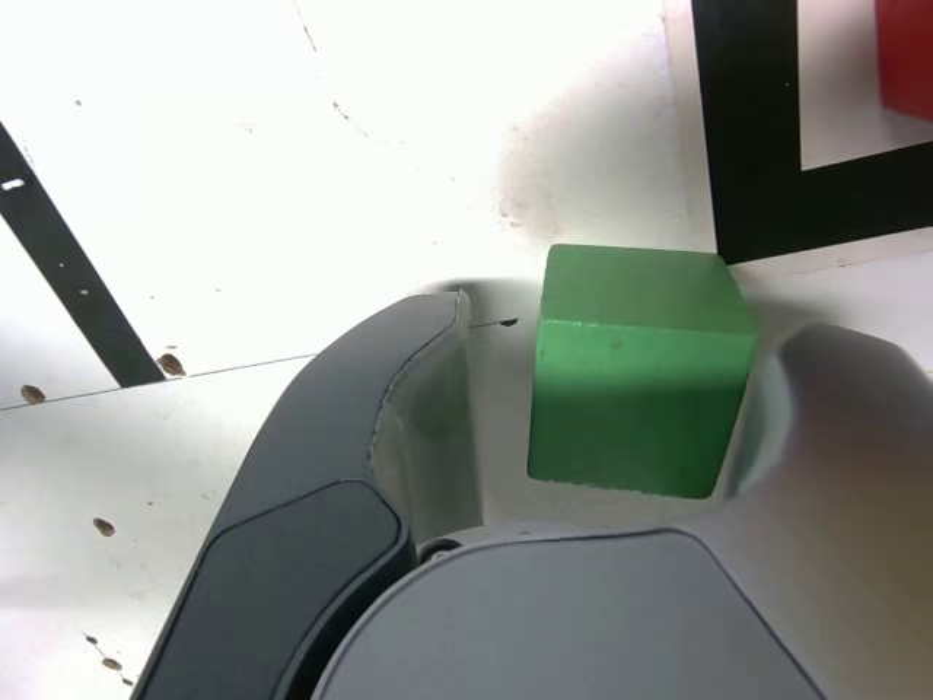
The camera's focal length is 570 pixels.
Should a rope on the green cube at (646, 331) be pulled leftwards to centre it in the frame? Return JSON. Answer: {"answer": "yes"}
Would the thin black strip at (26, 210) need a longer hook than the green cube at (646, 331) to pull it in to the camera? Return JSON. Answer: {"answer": "yes"}
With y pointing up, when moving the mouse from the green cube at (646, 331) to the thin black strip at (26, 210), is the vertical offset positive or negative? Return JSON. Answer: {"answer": "positive"}
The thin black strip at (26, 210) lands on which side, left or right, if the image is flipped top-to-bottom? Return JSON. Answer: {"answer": "left"}
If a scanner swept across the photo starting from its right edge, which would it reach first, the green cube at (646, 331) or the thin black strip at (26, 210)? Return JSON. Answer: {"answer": "the green cube"}
